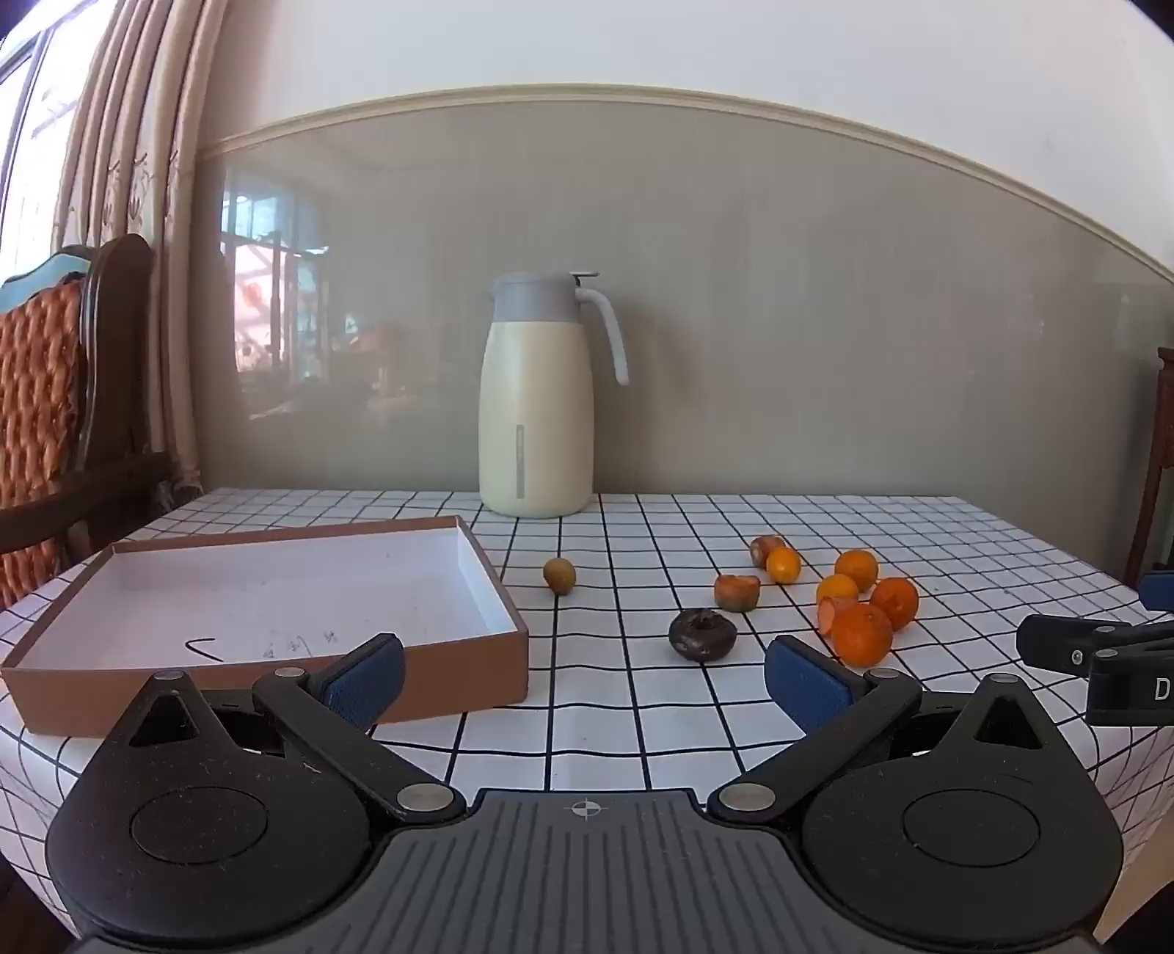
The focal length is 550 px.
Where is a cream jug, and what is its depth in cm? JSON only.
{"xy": [536, 459], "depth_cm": 59.4}
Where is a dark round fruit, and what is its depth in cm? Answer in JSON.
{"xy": [698, 634], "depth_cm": 33.7}
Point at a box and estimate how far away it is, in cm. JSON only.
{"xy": [230, 607], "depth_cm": 36.5}
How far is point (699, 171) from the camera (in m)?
0.639
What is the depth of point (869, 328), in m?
0.699
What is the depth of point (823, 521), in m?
0.623
